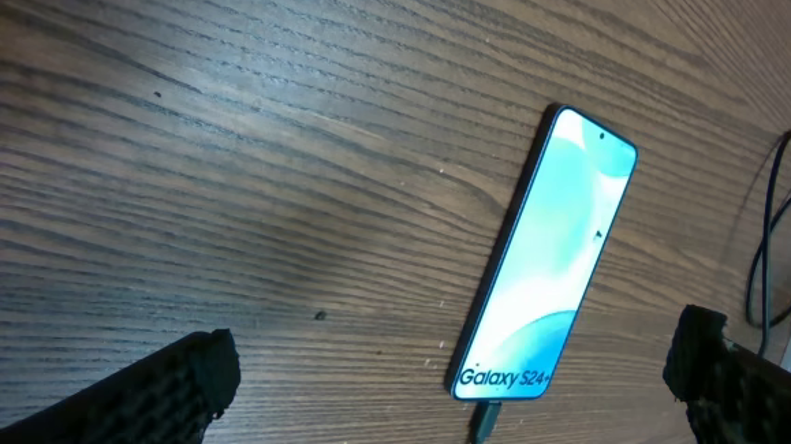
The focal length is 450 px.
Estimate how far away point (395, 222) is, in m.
0.185
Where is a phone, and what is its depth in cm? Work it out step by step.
Location: (578, 170)
Endpoints: (490, 399), (596, 122)
Size in pixels = sqrt((596 - 490)**2 + (399 - 122)**2) = 297 px
True size ~ 15.6 cm
Depth = focal length * true size / size in pixels = 450 * 15.6 / 297 = 23.6 cm
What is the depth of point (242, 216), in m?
0.151
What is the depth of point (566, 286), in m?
0.247
